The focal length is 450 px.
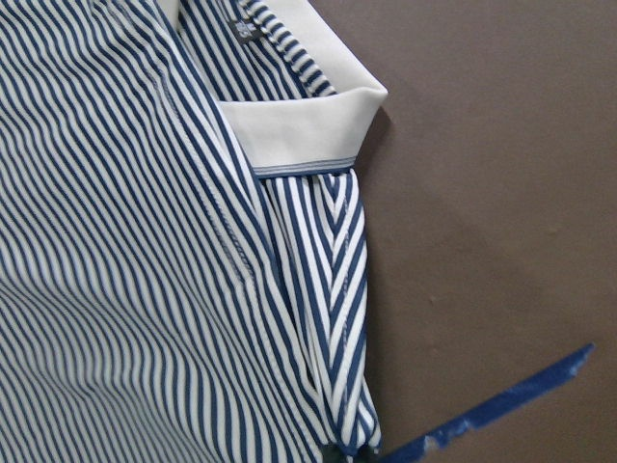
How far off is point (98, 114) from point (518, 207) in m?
0.220

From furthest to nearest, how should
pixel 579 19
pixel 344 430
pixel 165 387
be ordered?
pixel 165 387 > pixel 579 19 > pixel 344 430

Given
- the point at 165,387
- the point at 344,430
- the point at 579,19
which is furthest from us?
the point at 165,387

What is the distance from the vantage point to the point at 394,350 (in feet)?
0.671

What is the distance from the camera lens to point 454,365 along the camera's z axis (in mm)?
200

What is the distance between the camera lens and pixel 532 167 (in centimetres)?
19.4

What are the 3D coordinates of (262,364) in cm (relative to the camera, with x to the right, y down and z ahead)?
(-2.2, 6.2, 20.7)

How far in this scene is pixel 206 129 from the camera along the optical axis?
21.0 cm

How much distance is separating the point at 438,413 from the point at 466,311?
0.156ft

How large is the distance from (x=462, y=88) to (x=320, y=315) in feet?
0.394

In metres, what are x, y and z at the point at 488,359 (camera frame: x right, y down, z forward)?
(0.079, 0.057, 0.197)

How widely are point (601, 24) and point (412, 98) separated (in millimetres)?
83

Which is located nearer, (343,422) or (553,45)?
(343,422)

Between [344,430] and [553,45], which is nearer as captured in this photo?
[344,430]

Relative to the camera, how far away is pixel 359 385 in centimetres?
17.9

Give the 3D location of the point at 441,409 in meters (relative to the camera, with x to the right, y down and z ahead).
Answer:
(0.059, 0.081, 0.200)

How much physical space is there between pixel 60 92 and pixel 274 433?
0.226 m

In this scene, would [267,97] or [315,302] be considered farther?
[267,97]

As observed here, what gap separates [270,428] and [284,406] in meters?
0.013

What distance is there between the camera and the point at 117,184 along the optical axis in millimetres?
241

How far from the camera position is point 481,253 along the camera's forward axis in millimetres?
199

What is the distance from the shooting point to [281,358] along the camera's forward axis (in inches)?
7.87

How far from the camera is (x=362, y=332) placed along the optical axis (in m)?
0.188
